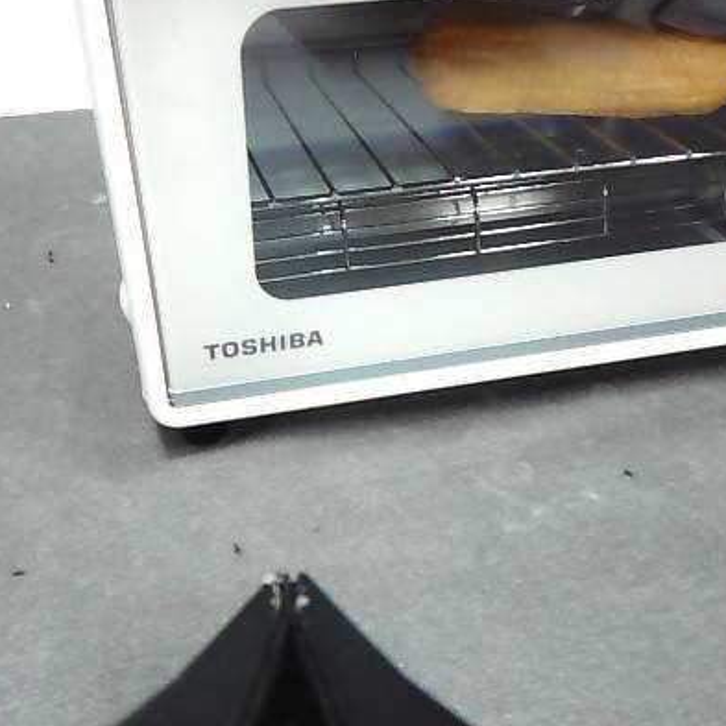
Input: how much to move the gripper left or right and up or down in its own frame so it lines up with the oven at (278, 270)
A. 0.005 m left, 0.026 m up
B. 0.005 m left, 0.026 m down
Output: A
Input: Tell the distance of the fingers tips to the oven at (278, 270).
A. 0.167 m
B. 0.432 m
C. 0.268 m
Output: A
